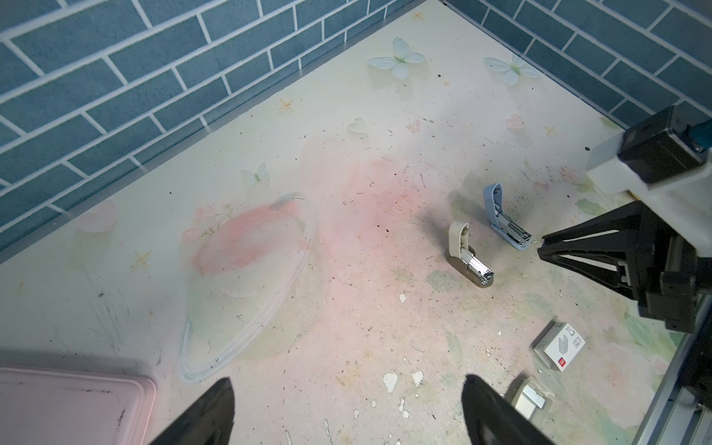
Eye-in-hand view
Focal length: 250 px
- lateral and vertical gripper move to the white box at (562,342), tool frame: Right 0.285 metres, down 0.166 metres.
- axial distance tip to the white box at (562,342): 0.172 metres.
